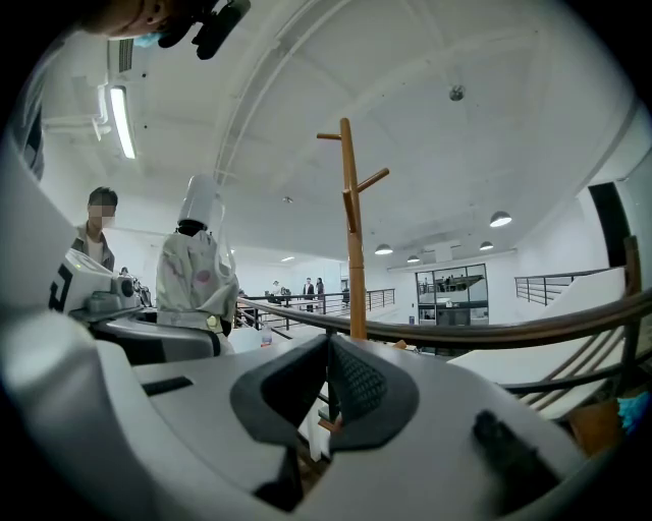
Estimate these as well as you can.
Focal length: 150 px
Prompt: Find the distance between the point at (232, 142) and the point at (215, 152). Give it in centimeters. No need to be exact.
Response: It comes to 44cm.

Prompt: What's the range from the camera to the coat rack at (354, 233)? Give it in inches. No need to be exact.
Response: Its depth is about 13in.

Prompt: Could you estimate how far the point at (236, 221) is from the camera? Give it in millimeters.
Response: I'd estimate 3399mm.

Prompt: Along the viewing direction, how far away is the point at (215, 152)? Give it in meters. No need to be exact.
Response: Roughly 2.13m from the viewpoint.

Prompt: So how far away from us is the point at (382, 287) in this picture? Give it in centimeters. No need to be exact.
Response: About 615cm from the camera.

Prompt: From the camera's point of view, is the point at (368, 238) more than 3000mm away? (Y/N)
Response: Y.

